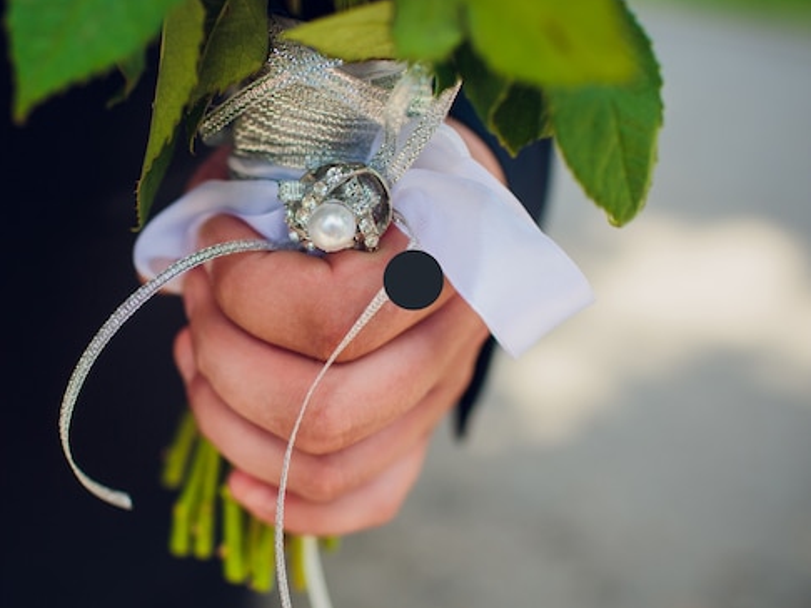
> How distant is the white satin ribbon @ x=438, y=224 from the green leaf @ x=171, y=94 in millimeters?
96
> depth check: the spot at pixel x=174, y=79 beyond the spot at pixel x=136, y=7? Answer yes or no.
Yes
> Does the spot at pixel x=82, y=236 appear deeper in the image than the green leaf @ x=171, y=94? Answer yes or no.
Yes
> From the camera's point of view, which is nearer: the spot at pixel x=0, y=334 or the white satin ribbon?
white satin ribbon
